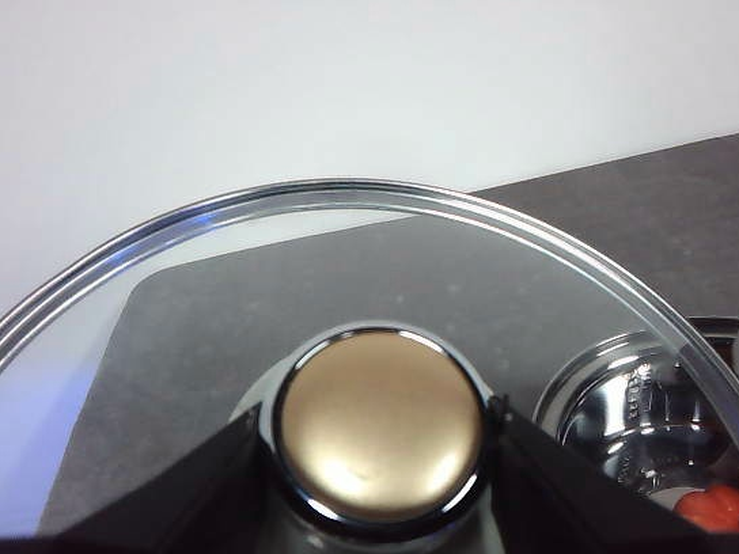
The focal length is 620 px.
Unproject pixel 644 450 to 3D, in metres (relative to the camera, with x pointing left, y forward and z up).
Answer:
(-0.195, 0.434, -0.123)

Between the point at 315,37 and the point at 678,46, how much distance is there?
0.460 meters

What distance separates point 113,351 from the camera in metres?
0.768

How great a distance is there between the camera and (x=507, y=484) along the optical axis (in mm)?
107

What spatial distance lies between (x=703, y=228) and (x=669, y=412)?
376mm

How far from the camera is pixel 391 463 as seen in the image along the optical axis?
3.88 inches

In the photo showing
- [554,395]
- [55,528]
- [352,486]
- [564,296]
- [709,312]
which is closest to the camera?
[352,486]

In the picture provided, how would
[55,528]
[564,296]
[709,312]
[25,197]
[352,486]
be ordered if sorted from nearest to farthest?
[352,486] < [55,528] < [709,312] < [564,296] < [25,197]

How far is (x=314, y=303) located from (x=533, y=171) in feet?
1.221

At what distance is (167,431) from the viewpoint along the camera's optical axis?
25.07 inches

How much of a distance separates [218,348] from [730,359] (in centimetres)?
53.8

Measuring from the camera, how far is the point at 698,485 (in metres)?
0.434

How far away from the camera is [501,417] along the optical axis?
0.382ft

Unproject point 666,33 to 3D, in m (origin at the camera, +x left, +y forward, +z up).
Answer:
(-0.372, 0.781, 0.306)

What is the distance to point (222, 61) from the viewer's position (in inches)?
29.63

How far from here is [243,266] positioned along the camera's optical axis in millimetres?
860

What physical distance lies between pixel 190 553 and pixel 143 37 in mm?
756

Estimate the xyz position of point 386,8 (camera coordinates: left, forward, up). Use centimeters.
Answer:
(-2.0, 73.5, 31.4)

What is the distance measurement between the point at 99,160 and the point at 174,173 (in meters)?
0.091

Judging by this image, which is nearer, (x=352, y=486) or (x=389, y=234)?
(x=352, y=486)

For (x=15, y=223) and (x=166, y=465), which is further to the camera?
(x=15, y=223)

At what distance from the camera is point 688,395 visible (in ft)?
1.377
